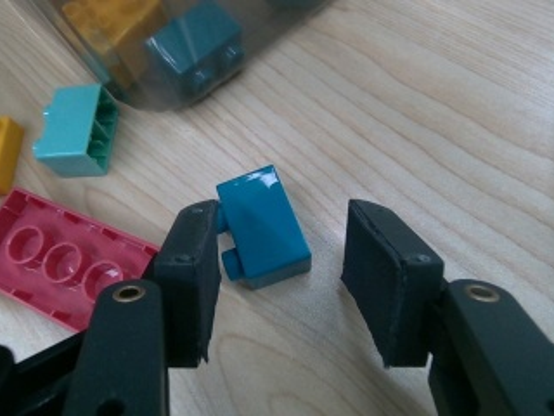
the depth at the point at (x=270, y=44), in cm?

15.3 cm

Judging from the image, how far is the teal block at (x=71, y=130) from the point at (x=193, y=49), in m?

0.052 m

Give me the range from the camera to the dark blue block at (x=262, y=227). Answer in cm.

10.9 cm

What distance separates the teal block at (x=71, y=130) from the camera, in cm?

12.9 cm

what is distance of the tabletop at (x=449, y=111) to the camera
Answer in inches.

5.4 in

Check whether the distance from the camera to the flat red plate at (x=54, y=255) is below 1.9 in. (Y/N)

N

